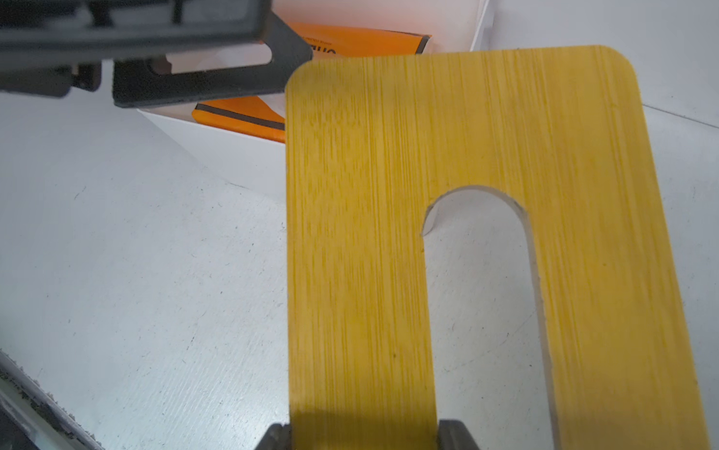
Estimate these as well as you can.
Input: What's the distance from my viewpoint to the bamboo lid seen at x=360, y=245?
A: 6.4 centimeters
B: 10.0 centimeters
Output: B
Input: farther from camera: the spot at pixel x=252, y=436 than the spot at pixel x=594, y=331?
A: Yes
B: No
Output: A
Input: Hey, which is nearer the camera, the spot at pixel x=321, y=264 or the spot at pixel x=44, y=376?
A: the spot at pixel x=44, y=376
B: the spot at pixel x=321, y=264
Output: B
